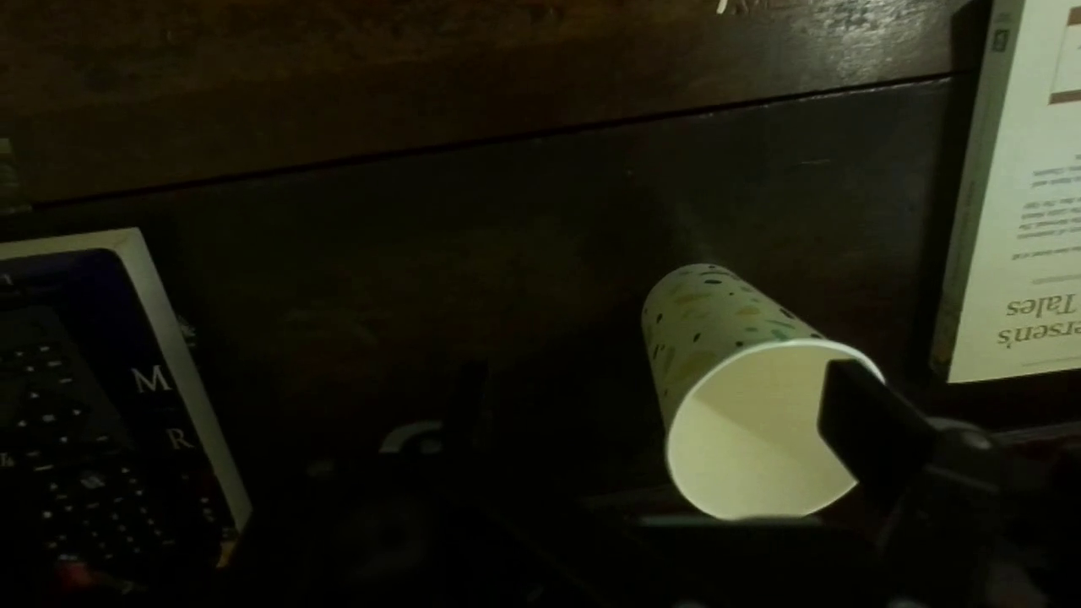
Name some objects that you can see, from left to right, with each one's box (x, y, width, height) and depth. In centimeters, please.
- white patterned paper cup: [642, 263, 240, 255]; 30.9 cm
- white book: [932, 0, 149, 383]; 33.1 cm

